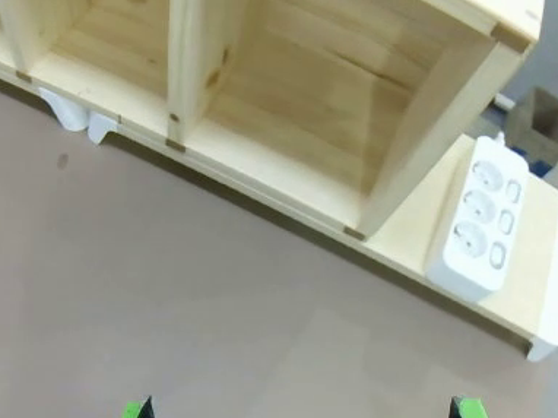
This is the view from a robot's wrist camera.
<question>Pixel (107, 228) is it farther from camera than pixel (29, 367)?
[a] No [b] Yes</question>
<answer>[b]</answer>
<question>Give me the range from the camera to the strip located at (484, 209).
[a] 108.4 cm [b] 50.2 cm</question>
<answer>[b]</answer>
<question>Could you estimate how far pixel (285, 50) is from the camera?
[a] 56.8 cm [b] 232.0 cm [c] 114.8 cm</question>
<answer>[a]</answer>
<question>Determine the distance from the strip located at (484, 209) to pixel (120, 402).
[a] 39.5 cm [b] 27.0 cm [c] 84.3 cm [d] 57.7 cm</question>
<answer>[a]</answer>
